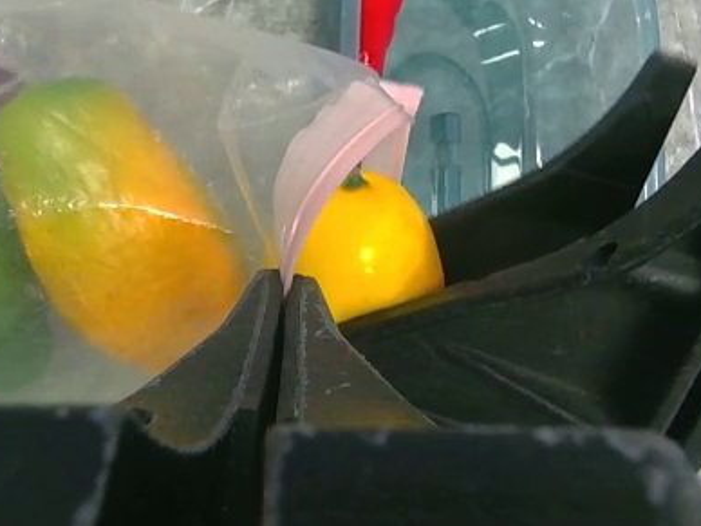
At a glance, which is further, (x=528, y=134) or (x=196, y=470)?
(x=528, y=134)

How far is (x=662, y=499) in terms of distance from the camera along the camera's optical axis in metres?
0.03

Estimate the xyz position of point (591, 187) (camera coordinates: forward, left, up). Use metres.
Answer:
(0.219, -0.074, 0.023)

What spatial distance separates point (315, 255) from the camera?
7.25 inches

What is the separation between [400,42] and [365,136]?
285 millimetres

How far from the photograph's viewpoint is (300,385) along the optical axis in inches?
3.45

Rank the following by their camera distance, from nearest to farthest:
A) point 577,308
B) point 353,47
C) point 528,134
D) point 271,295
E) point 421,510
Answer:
point 421,510, point 271,295, point 577,308, point 353,47, point 528,134

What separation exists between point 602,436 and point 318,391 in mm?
55

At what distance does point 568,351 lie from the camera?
0.542 feet

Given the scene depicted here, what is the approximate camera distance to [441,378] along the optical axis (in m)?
0.17

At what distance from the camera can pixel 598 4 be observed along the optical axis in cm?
54.9

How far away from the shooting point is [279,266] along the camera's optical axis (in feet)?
0.48

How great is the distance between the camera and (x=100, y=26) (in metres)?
0.33

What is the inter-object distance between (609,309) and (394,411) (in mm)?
94

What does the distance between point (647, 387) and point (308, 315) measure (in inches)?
3.50

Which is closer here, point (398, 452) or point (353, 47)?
point (398, 452)

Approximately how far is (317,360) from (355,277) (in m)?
0.09

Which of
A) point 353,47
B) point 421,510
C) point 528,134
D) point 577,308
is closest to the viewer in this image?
point 421,510

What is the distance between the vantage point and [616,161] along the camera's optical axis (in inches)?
8.47

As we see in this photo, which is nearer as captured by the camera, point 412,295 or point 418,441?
point 418,441

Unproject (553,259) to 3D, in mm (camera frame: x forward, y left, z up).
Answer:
(165, -47, 1)

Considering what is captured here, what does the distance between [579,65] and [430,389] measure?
1.422 ft

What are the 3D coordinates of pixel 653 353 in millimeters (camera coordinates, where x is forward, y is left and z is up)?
(161, -67, -20)
